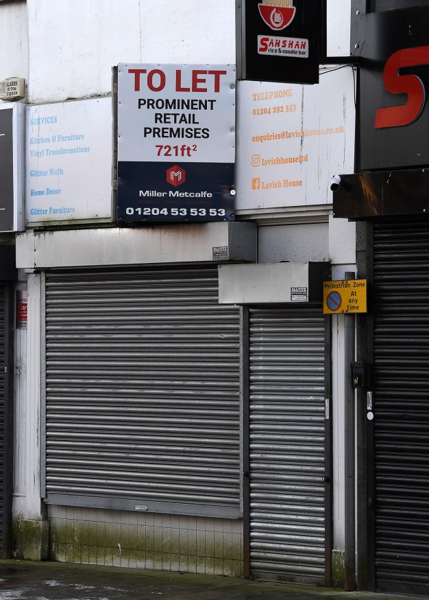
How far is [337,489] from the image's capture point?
11.1 m

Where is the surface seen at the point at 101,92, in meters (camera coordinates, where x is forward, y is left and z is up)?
(12.93, 1.26, 2.32)

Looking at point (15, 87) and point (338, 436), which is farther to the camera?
point (15, 87)

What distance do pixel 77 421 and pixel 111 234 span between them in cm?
218

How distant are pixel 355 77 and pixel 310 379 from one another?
2963mm

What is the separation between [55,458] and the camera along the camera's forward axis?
43.3 feet

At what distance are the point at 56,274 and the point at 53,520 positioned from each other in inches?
111

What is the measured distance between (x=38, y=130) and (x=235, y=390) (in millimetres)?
3954

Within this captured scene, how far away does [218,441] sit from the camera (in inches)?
473

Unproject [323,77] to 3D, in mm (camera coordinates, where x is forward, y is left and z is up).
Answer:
(11324, -1068, 2173)

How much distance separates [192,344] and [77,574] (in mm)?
2719

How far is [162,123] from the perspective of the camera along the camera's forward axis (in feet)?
39.1

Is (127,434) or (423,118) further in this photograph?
(127,434)

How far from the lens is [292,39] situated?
10.8m

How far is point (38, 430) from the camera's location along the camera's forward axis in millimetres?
13318

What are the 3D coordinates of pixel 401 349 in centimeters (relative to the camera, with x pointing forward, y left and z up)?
(1075, -174, -46)

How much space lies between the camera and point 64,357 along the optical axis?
520 inches

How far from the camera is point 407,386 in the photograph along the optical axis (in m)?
10.7

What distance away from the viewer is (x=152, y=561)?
1243 cm

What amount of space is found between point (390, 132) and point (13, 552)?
6598 mm
